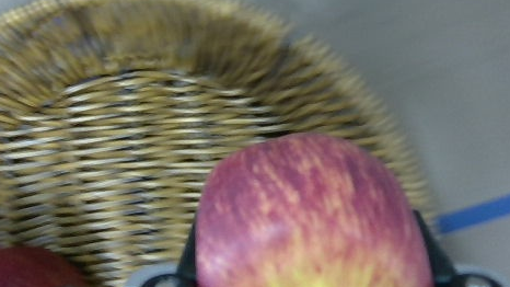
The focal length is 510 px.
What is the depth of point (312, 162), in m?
0.12
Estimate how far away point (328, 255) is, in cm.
10.6
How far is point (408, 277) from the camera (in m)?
0.11
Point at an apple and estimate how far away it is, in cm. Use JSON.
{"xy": [311, 249], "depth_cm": 10.6}
